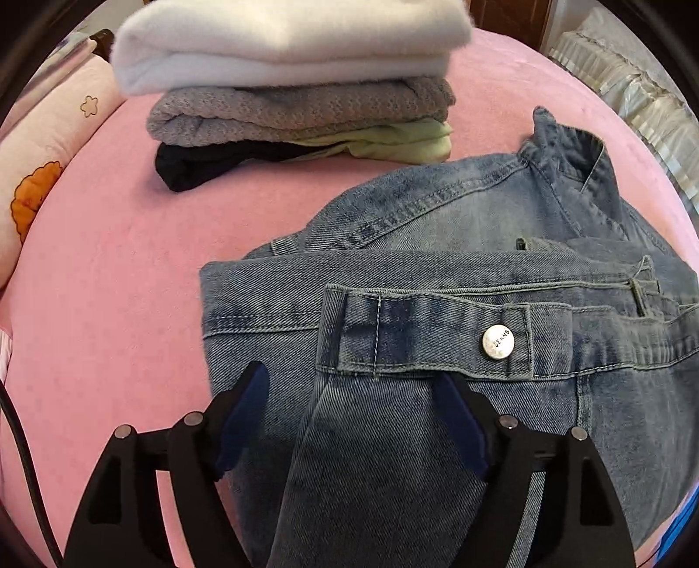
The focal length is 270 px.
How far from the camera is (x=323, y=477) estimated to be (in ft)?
0.292

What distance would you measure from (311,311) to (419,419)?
0.210 feet

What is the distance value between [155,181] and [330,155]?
0.567 feet

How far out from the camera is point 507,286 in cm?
11.0

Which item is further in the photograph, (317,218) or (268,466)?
(317,218)

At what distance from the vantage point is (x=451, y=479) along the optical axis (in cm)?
8.4

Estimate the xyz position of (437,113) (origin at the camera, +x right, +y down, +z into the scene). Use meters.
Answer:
(0.072, -0.147, 0.170)

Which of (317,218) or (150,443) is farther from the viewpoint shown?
(317,218)

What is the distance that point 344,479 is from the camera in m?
0.088

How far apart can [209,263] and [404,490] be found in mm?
142

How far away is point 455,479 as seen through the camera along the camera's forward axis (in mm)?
83

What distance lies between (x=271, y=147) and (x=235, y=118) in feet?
0.134

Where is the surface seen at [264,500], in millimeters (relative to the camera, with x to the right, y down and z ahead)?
(-37, 90, 90)

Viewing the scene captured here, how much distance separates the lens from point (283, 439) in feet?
0.326

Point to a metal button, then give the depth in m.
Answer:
[497, 342], 0.100 m

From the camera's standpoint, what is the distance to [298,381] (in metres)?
0.107

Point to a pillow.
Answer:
(48, 166)

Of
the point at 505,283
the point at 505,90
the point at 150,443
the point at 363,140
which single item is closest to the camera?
the point at 150,443

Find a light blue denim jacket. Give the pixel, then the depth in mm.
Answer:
(459, 245), 133 mm

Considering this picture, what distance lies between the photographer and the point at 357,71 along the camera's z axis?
128 millimetres
